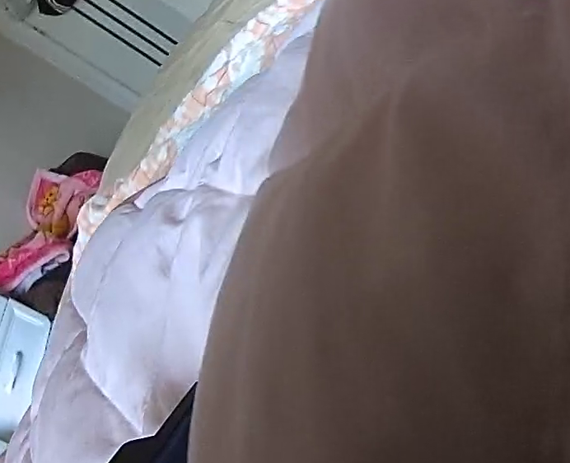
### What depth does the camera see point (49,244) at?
roughly 191.5cm

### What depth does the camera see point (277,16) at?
roughly 59.3cm

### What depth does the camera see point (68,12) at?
roughly 298.0cm

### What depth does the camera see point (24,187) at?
roughly 249.4cm

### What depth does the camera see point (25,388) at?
roughly 151.9cm

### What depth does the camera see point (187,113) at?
roughly 70.8cm

